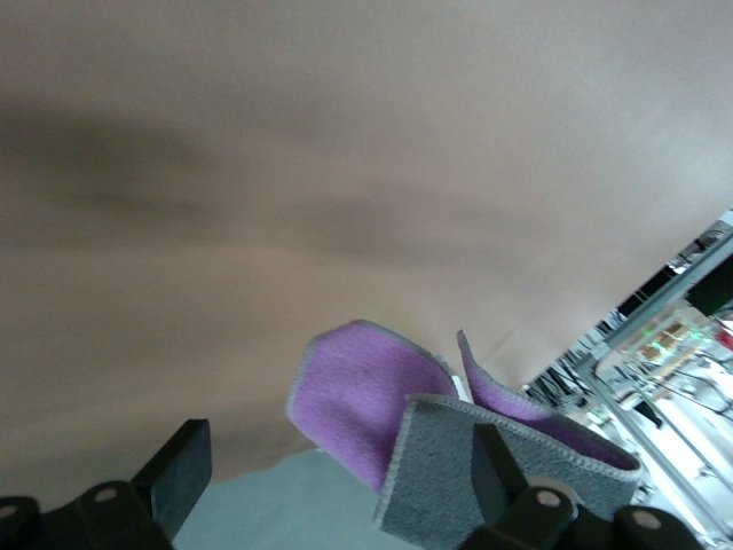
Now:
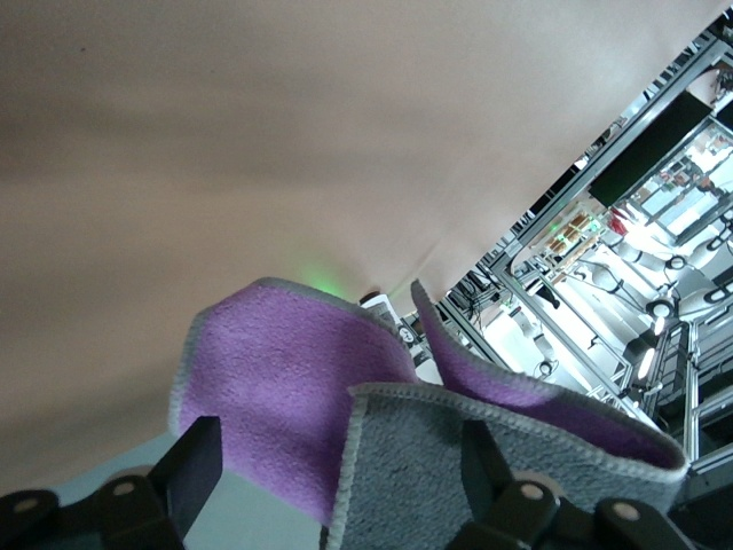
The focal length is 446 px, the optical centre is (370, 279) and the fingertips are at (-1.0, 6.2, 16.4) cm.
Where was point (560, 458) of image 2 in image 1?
[547, 457]
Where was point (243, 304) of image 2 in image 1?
[342, 334]
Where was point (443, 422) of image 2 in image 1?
[468, 425]
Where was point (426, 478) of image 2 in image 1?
[452, 463]
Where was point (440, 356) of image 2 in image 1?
[471, 382]
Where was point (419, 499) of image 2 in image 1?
[446, 477]
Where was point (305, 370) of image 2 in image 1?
[378, 383]
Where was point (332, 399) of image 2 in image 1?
[394, 406]
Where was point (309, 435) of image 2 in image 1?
[376, 430]
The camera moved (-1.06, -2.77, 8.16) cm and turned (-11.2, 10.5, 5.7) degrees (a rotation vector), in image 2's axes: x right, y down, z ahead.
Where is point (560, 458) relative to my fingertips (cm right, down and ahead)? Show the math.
Same point in image 1: (547, 457)
Lens distortion: small
Without the rotation = (547, 457) rotated by (11.2, -10.5, -5.7) degrees = (462, 343)
Parallax in y = 343 − 458 = -115 px
Pixels from centre = 343 − 279 = 64 px
Depth = (focal length × move down − pixels from centre × move ahead) / parallax = (446 × (-2.77) − 64 × 8.16) / (-115) = (-1235.42 − 522.24) / (-115) = -1757.66 / (-115) = 15.3 cm
Right of the camera = (x − centre x) × depth / focal length = (560 − 370) × 15.3 / 446 = 6.5 cm
Down from the camera = (y − centre y) × depth / focal length = (458 − 279) × 15.3 / 446 = 6.1 cm
From the fingertips = (right, down, depth) − fingertips = (6.5, 6.1, 15.3) − (-1.0, 6.2, 16.4) = (7.5, -0.1, -1.1) cm
Would the fingertips close on that exact spot? no
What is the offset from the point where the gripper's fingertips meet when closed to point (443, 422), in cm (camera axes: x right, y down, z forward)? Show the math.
Same point in image 1: (468, 425)
Lens distortion: small
Without the rotation = (468, 425) rotated by (11.2, -10.5, -5.7) degrees = (391, 325)
Parallax in y = 325 − 422 = -97 px
Pixels from centre = 325 − 279 = 46 px
Depth = (focal length × move down − pixels from centre × move ahead) / parallax = (446 × (-2.77) − 46 × 8.16) / (-97) = (-1235.42 − 375.36) / (-97) = -1610.78 / (-97) = 16.6 cm
Right of the camera = (x − centre x) × depth / focal length = (443 − 370) × 16.6 / 446 = 2.7 cm
Down from the camera = (y − centre y) × depth / focal length = (422 − 279) × 16.6 / 446 = 5.3 cm
From the fingertips = (right, down, depth) − fingertips = (2.7, 5.3, 16.6) − (-1.0, 6.2, 16.4) = (3.7, -0.9, 0.2) cm
Would the fingertips close on that exact spot? maybe
